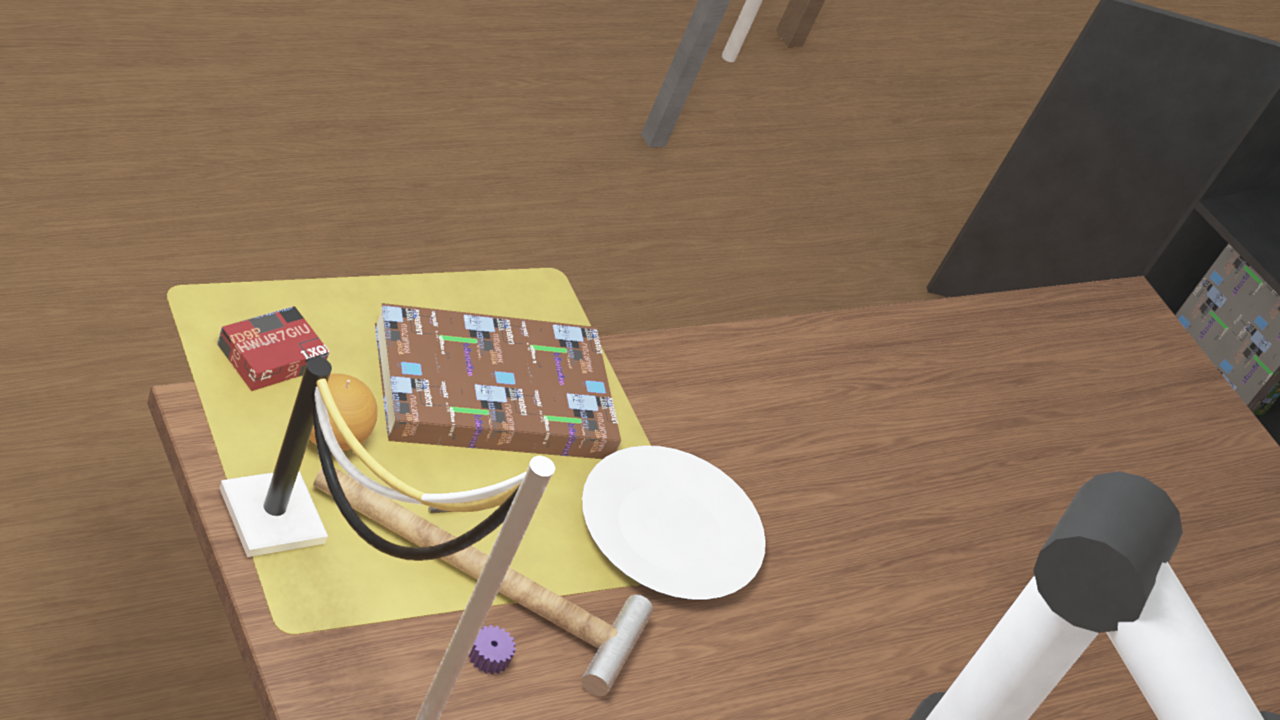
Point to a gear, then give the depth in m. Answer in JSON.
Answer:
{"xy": [492, 650], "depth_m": 1.678}

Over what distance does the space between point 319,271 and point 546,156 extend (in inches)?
21.45

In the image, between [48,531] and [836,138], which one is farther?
[836,138]

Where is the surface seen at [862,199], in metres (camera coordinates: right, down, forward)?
(0.409, -0.295, 3.460)

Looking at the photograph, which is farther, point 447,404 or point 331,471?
point 447,404

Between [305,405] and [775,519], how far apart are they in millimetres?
554

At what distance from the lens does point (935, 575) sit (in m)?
1.959

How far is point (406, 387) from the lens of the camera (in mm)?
1849

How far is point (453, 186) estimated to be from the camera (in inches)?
122.00

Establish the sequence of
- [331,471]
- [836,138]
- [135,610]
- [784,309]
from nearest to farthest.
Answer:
[331,471]
[135,610]
[784,309]
[836,138]

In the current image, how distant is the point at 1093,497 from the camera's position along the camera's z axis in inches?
56.43

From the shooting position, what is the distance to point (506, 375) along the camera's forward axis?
6.254ft

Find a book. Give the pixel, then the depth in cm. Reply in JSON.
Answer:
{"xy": [494, 383], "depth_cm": 189.3}

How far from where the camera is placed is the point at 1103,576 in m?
1.393

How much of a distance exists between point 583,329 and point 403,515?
0.345 metres

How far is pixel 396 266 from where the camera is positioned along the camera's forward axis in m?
2.920

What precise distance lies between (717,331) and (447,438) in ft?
1.307

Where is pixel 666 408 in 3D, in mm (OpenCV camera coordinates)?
(28, 51, 1998)

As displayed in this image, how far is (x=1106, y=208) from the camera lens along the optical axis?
126.16 inches
